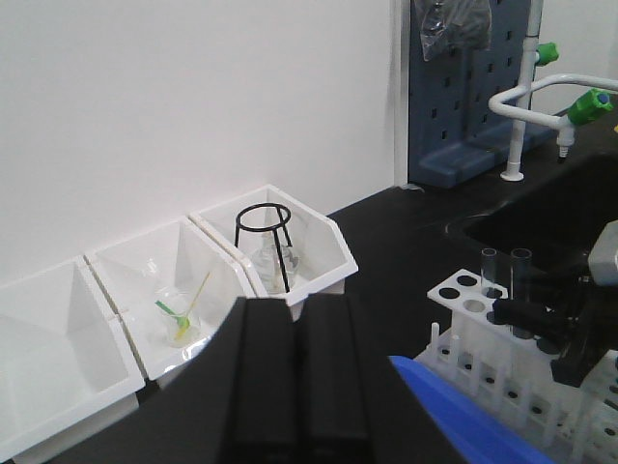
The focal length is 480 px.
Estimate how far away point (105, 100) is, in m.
0.631
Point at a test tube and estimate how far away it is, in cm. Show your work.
Position in the image: (488, 253)
Opposite edges: (489, 247), (489, 297)
Apparent size = 297 - 247 = 50 px
True size ~ 6.0 cm
Depth = focal length * true size / apparent size = 480 * 6.0 / 50 = 57.6 cm
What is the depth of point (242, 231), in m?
0.715
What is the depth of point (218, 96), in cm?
72.2
